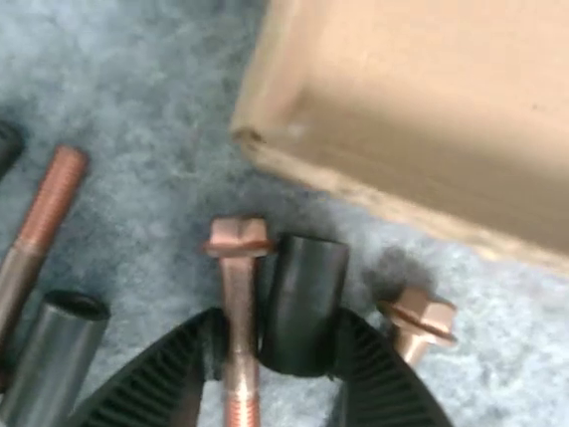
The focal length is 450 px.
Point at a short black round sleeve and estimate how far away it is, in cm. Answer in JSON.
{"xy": [302, 300], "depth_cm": 11.0}
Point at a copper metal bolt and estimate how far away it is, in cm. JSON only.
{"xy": [236, 339], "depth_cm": 11.7}
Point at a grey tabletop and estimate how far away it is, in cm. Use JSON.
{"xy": [132, 60], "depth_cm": 12.1}
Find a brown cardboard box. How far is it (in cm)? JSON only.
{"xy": [430, 110], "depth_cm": 11.7}
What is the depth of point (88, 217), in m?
0.124
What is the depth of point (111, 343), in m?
0.126
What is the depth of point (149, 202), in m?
0.123
